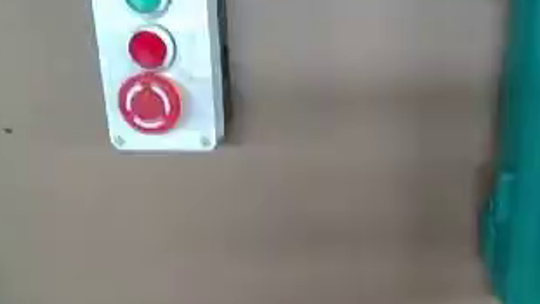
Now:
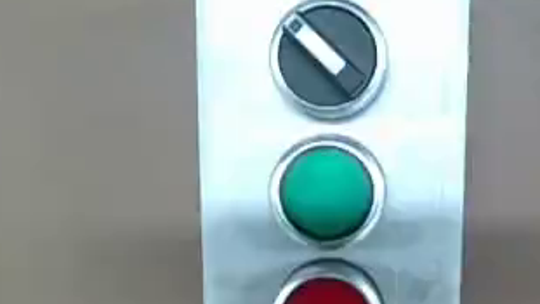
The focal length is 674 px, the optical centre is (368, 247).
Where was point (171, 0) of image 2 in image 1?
out of view
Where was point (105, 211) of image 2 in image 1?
[48, 4]
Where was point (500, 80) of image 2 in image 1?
out of view
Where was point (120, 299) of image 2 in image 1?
[62, 53]
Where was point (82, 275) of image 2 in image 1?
[40, 40]
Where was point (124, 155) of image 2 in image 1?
out of view
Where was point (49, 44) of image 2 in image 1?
out of view
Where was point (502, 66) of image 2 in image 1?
out of view
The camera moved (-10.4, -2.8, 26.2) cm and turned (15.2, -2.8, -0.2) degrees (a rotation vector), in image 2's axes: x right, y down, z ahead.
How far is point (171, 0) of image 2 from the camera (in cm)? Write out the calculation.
In image 1: out of view, so can't triangulate
Estimated depth ≈ 23.8 cm
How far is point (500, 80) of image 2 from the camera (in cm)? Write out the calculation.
In image 1: out of view, so can't triangulate
Estimated depth ≈ 23.8 cm
